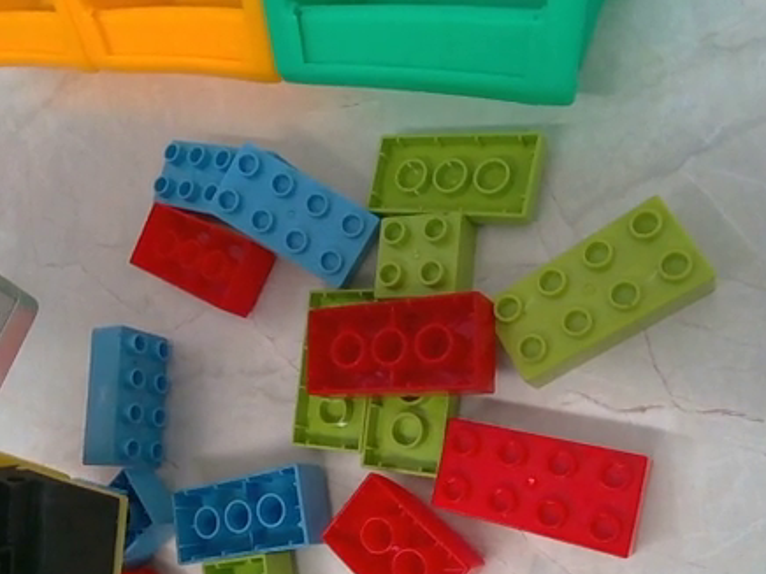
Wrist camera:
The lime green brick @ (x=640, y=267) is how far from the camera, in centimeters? 21.5 centimeters from the camera.
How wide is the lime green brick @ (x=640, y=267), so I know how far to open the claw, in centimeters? That'd be about 3.3 centimeters.
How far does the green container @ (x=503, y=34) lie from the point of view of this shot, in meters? The depth is 0.223 meters.
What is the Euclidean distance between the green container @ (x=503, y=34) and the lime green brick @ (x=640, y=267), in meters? My estimate is 0.088 meters.
